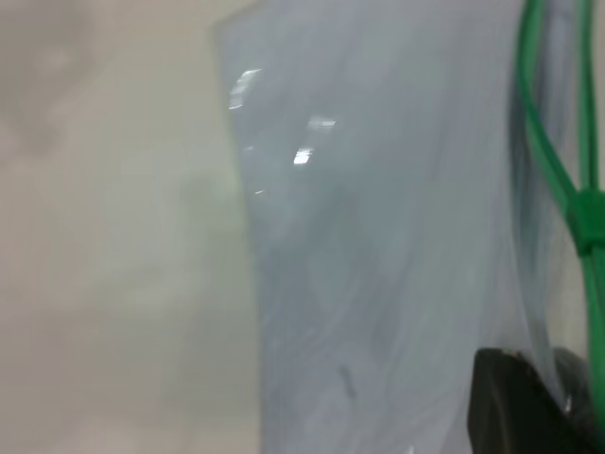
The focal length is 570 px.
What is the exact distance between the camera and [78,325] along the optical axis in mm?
350

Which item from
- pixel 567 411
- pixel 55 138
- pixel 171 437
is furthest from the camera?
pixel 55 138

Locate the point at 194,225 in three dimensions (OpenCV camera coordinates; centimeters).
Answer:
(-6.1, -0.4, 34.0)

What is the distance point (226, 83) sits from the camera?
35.6 centimetres

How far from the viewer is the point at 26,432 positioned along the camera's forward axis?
0.344 metres

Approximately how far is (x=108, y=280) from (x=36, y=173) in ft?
0.319

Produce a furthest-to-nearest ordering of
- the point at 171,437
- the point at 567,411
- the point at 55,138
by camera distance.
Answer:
the point at 55,138 → the point at 171,437 → the point at 567,411

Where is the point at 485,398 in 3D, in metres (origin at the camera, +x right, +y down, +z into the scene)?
(0.035, 0.031, 0.107)

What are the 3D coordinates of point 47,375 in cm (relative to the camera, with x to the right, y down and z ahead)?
(-15.0, 8.6, 34.9)

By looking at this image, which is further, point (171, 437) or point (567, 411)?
point (171, 437)

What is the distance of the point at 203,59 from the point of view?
0.365m

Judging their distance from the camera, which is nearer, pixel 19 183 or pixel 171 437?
pixel 171 437

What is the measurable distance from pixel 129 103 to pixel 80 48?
0.062 meters

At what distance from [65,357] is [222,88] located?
18.9 cm

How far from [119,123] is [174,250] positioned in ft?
0.320

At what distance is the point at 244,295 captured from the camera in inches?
12.56

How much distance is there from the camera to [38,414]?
1.130 feet

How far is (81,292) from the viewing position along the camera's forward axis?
0.355 m

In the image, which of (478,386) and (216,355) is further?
(216,355)

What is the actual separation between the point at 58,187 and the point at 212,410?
7.10 inches

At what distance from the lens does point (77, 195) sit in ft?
1.222

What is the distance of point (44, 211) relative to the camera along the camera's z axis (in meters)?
0.377
